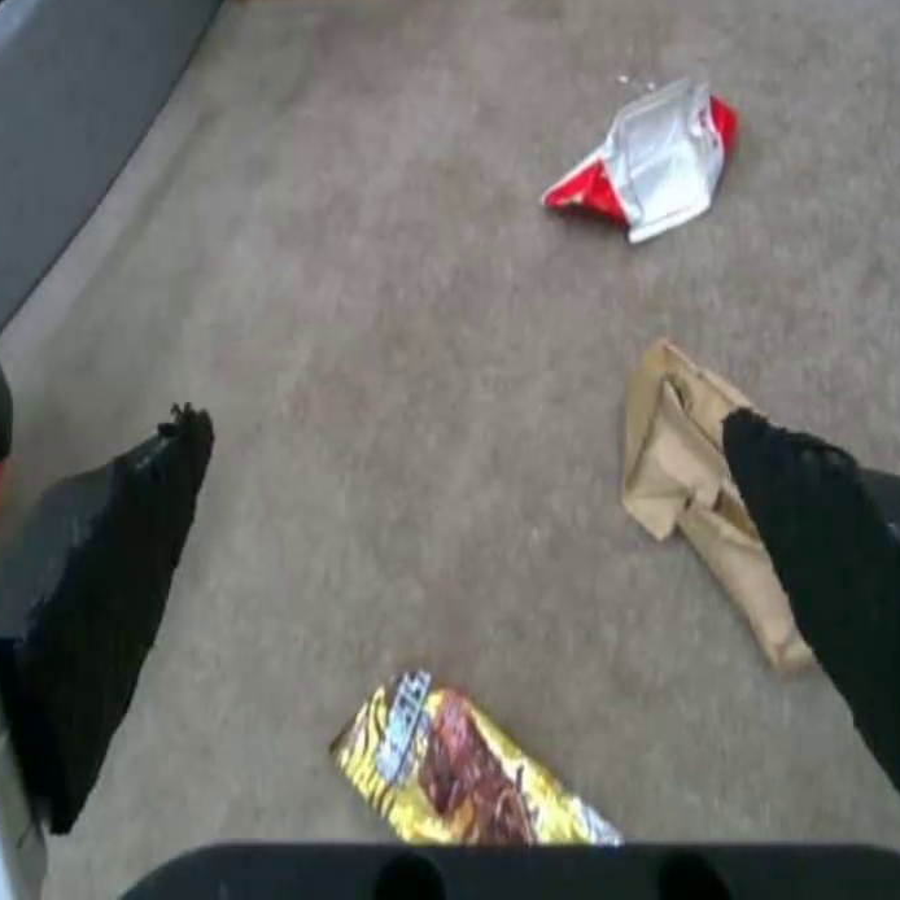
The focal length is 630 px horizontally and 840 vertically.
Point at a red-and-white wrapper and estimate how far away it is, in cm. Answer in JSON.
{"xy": [650, 162], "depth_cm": 50.3}
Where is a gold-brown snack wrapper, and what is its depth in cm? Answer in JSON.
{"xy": [458, 769], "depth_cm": 37.0}
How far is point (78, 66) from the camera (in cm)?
79.3
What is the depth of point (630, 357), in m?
0.472
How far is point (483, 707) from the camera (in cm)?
39.0
